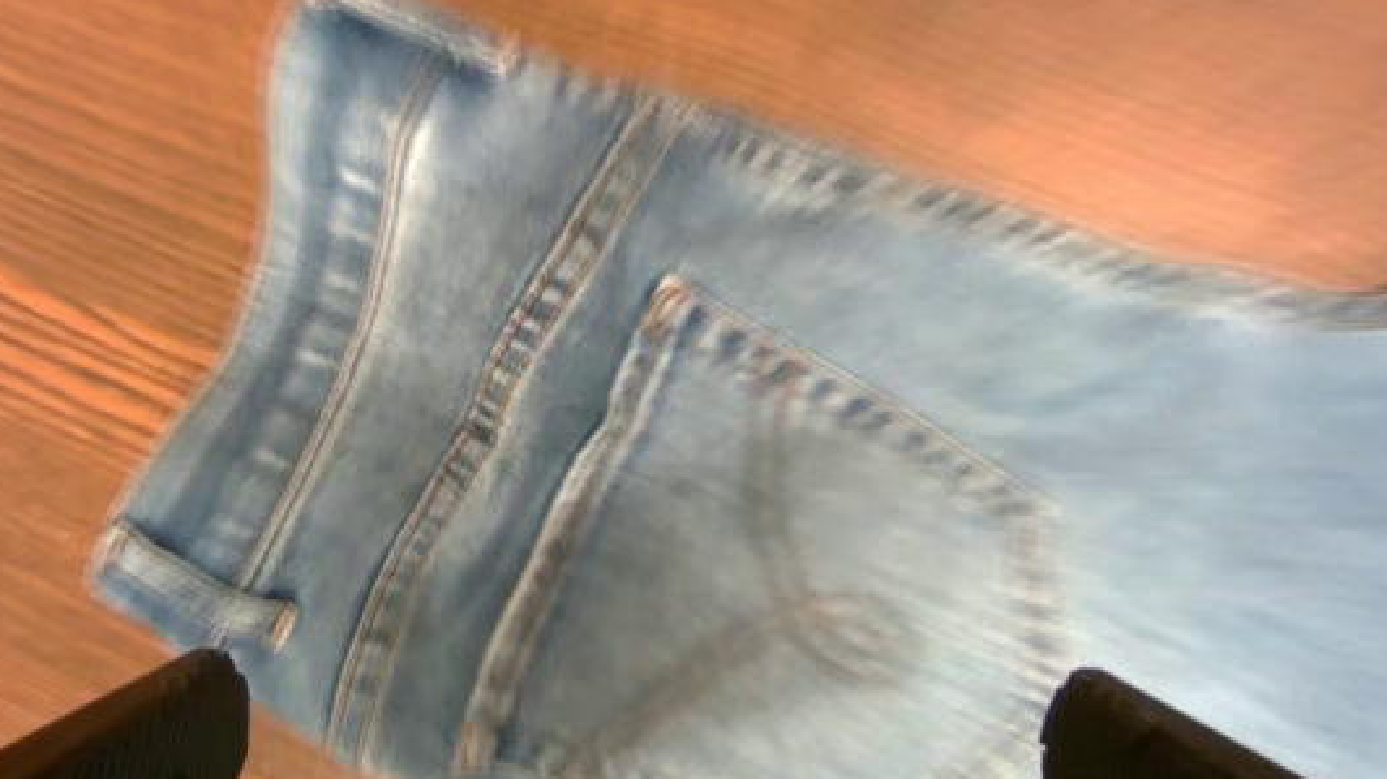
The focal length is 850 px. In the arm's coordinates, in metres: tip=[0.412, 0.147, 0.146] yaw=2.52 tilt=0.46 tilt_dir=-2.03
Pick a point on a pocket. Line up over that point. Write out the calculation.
Pocket: at (773, 668)
Going straight down, the gripper lands at: (690, 519)
Gap right in the image ≈ 0.024 m
Gap up in the image ≈ -0.042 m
Image right, in the arm's axes = (cos(yaw), sin(yaw)) = (cos(2.52), sin(2.52)) = (-0.813, 0.582)
Image up, in the arm's axes = (-sin(yaw), cos(yaw)) = (-0.582, -0.813)
Move = gap right × image right + gap up × image up = 0.024 × (-0.813, 0.582) + (-0.042) × (-0.582, -0.813) = (0.005, 0.048) m
Target = tip + move = (0.412, 0.147) + (0.005, 0.048) = (0.417, 0.195) m
Distance to move = √(0.005² + 0.048²) = 0.048 m
Lined up before moving (within 0.02 m)? 0.048 ≥ 0.02, so no
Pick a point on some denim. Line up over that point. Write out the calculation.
Denim: at (705, 449)
Going straight down, the gripper lands at: (690, 519)
Gap right in the image ≈ 0.004 m
Gap up in the image ≈ 0.020 m
Image right, in the arm's axes = (cos(yaw), sin(yaw)) = (cos(2.52), sin(2.52)) = (-0.813, 0.582)
Image up, in the arm's axes = (-sin(yaw), cos(yaw)) = (-0.582, -0.813)
Move = gap right × image right + gap up × image up = 0.004 × (-0.813, 0.582) + 0.020 × (-0.582, -0.813) = (-0.015, -0.014) m
Target = tip + move = (0.412, 0.147) + (-0.015, -0.014) = (0.397, 0.133) m
Distance to move = √((-0.015)² + (-0.014)²) = 0.021 m
Lined up before moving (within 0.02 m)? 0.021 ≥ 0.02, so no
